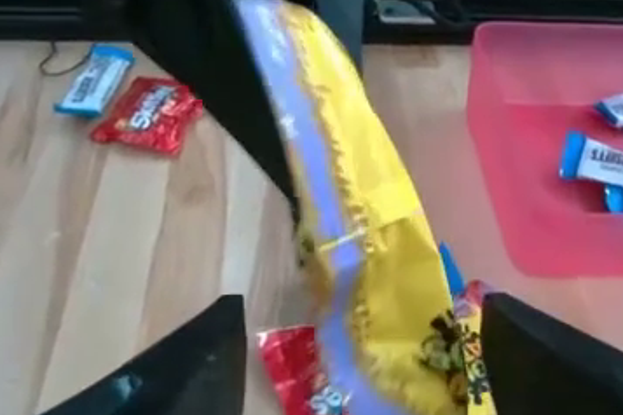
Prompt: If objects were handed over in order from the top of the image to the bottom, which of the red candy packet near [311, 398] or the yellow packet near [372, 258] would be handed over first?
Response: the yellow packet

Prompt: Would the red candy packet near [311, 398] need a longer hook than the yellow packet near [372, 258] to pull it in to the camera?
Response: yes

